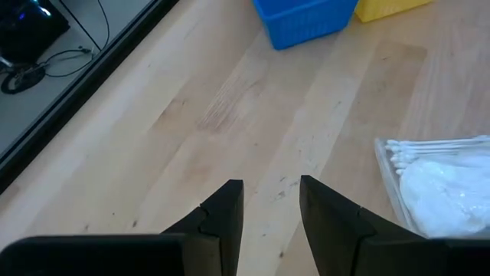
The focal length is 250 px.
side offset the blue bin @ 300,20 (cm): right by 4.6
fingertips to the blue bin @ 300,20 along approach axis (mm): 193
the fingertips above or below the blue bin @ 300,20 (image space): below
